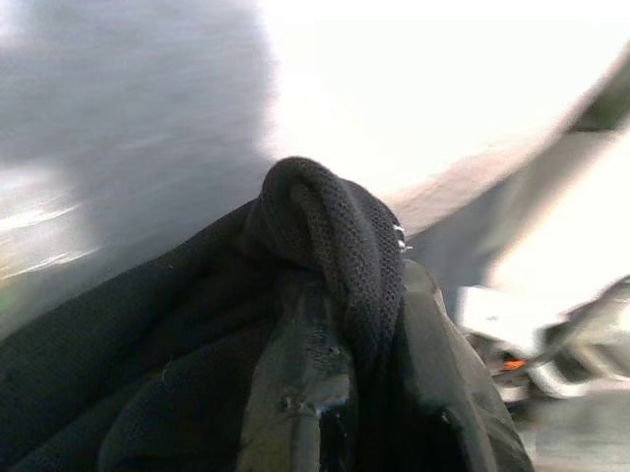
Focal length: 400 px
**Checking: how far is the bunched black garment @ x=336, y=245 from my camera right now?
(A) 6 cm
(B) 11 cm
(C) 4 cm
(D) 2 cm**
A

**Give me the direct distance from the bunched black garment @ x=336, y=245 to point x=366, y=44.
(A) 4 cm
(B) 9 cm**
B

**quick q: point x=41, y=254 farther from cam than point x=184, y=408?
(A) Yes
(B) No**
A

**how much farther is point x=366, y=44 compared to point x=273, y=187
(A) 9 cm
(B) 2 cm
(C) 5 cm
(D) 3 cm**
C

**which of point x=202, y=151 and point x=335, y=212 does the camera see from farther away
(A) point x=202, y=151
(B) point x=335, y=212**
A

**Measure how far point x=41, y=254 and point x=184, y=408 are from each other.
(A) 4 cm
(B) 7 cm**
B

